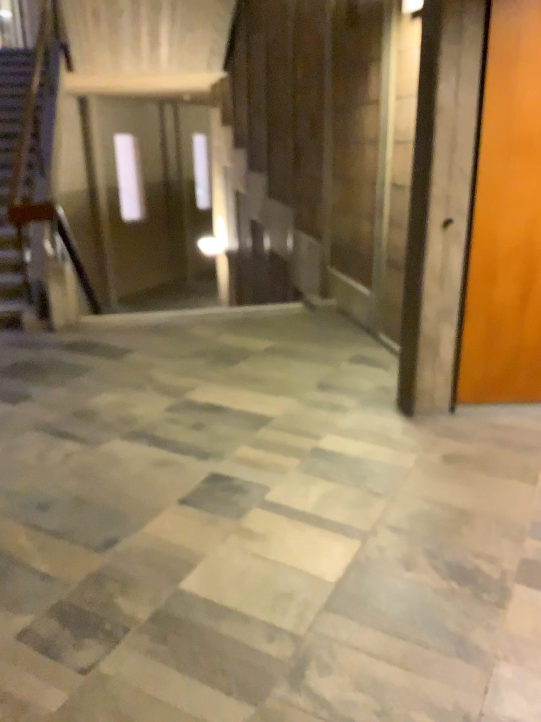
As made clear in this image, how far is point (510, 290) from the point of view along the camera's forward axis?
2.97m

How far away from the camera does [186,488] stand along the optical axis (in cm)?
255

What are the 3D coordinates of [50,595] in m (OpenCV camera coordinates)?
(-0.69, 0.76, 1.93)

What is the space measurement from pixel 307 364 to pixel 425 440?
1157mm

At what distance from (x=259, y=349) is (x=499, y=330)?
166cm

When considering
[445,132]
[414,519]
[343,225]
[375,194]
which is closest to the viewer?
[414,519]

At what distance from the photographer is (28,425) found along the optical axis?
312 cm

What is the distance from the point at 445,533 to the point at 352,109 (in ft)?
10.4

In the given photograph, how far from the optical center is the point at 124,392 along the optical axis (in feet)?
11.6

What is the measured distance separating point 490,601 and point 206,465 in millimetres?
1294

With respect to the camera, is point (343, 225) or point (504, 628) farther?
point (343, 225)

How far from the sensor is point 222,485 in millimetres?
2559

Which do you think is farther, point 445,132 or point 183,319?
point 183,319

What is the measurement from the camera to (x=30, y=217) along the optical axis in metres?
4.54

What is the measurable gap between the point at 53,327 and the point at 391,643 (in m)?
3.67

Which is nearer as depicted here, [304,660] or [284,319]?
[304,660]

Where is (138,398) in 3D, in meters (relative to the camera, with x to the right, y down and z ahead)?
(-0.74, 0.25, 3.45)

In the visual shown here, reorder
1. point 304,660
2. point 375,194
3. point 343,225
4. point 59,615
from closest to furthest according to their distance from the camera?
point 304,660
point 59,615
point 375,194
point 343,225

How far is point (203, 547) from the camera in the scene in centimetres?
217

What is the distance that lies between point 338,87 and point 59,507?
3539 mm

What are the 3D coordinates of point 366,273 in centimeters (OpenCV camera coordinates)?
(71, -58, 446)

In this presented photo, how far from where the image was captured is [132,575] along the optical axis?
6.64 ft

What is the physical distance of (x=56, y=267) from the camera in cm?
457
